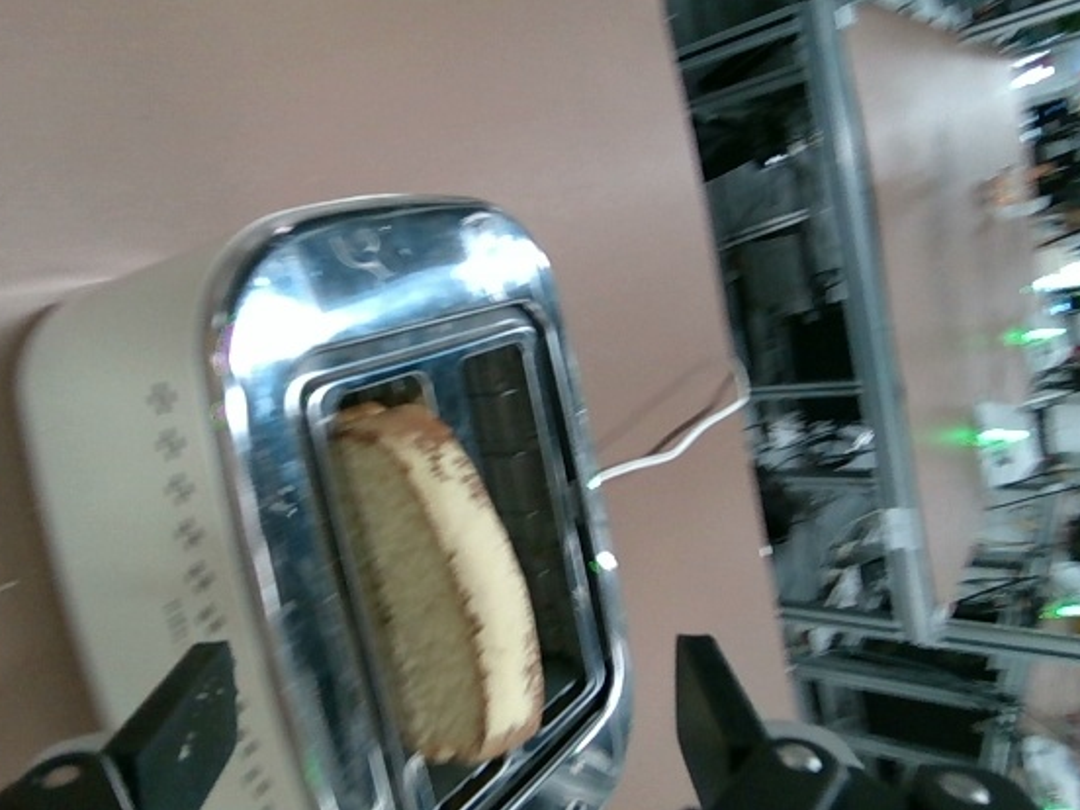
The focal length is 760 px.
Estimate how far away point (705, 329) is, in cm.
77.1
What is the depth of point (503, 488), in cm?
29.7
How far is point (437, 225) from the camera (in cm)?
24.9
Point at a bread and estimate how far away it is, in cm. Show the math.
Pixel: (439, 570)
Opposite edges: (397, 408), (488, 758)
Span in pixels = √((488 - 397)² + (758 - 408)²) = 362 px
Physical span ≈ 9.9 cm
Depth = focal length × physical span / span in pixels = 760 × 9.9 / 362 = 20.8 cm
